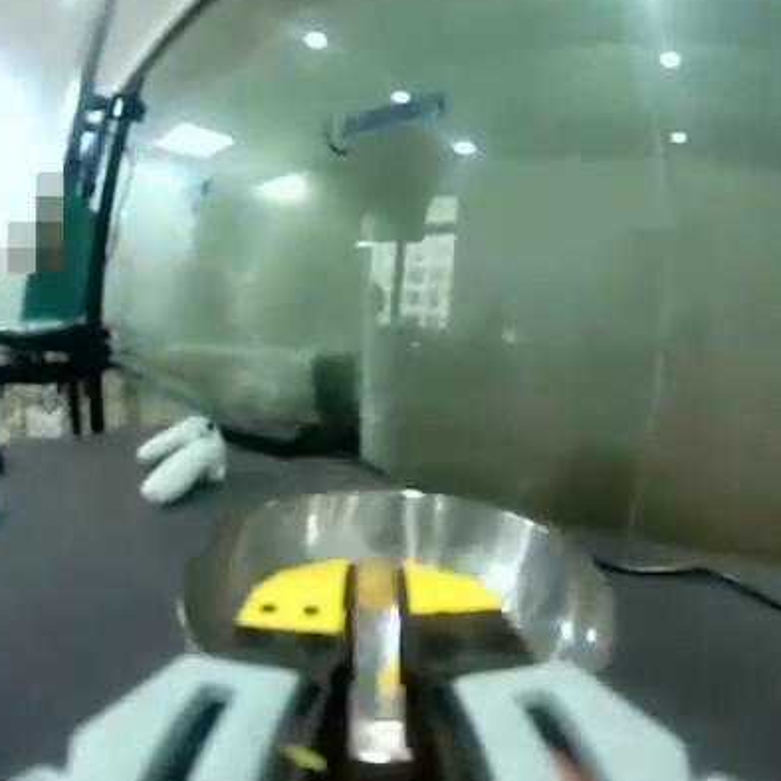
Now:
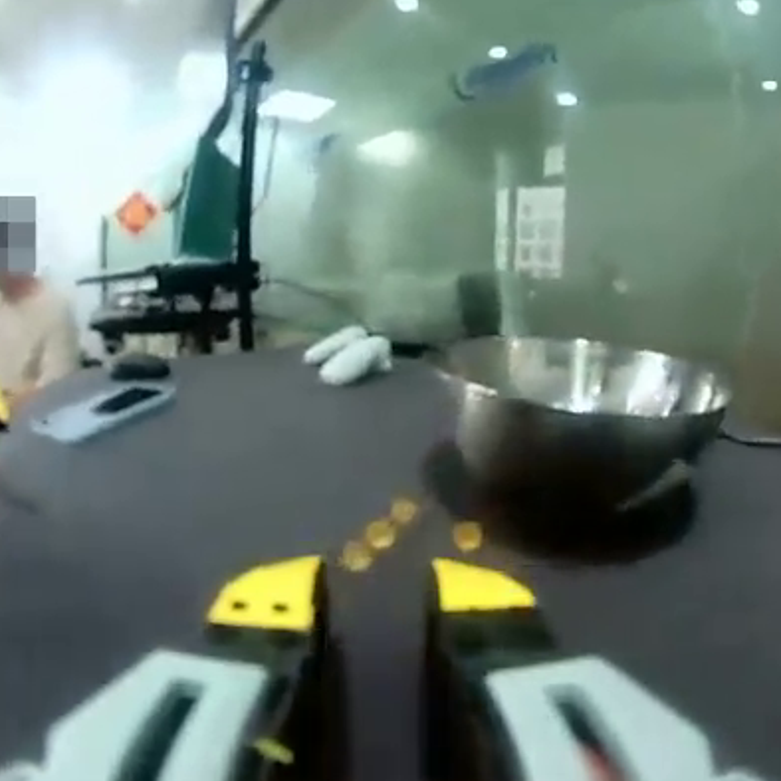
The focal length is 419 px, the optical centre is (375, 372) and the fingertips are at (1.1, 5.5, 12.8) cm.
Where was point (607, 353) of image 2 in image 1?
[448, 509]
